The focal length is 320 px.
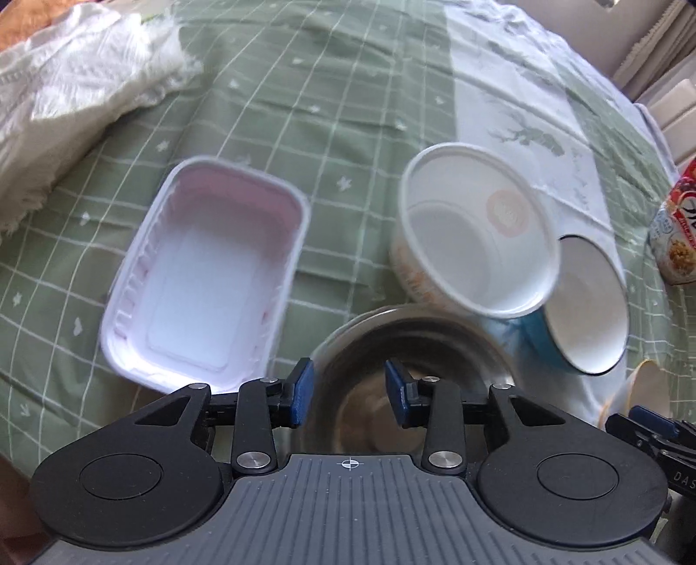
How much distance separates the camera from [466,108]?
1.285 ft

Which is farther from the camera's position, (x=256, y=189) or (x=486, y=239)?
(x=486, y=239)

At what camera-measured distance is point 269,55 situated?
345 millimetres

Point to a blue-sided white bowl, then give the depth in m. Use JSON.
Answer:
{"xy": [587, 304], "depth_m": 0.283}

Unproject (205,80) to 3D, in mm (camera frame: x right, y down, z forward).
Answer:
(-170, -246, 301)

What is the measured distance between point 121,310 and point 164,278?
0.049 meters

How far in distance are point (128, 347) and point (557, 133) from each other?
66.3cm

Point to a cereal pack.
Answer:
[679,226]

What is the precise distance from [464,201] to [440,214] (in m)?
0.029

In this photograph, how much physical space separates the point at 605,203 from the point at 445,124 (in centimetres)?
32.5

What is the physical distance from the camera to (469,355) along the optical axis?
0.724 ft

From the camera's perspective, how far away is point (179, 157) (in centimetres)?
26.2

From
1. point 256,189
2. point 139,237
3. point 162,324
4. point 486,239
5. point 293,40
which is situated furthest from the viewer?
point 293,40

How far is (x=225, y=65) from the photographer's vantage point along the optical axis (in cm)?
30.6

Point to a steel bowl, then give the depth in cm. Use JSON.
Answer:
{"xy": [457, 348], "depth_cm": 22.2}

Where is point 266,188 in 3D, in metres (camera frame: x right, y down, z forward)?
(-0.068, -0.081, 0.251)

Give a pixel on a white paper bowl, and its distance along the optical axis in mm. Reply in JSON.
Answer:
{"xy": [474, 230], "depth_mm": 317}

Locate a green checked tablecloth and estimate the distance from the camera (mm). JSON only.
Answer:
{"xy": [305, 87], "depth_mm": 338}

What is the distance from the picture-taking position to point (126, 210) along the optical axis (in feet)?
0.805

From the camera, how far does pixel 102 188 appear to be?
24.7 centimetres

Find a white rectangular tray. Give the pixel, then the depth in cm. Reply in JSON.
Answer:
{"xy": [208, 274], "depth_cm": 24.5}

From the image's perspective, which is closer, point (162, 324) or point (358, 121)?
point (162, 324)

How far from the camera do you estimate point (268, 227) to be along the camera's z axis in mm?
271
